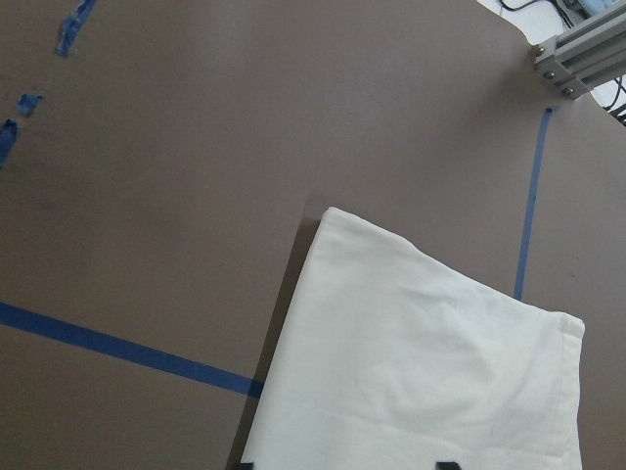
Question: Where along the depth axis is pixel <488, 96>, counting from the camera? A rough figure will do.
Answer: approximately 43cm

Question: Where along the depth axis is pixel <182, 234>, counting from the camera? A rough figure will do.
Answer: approximately 28cm

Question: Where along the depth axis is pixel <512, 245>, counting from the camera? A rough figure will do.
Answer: approximately 41cm

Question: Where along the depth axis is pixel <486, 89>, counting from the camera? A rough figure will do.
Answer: approximately 43cm

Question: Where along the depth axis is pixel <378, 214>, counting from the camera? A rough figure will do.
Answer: approximately 35cm

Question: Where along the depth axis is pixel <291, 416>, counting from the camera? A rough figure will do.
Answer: approximately 29cm

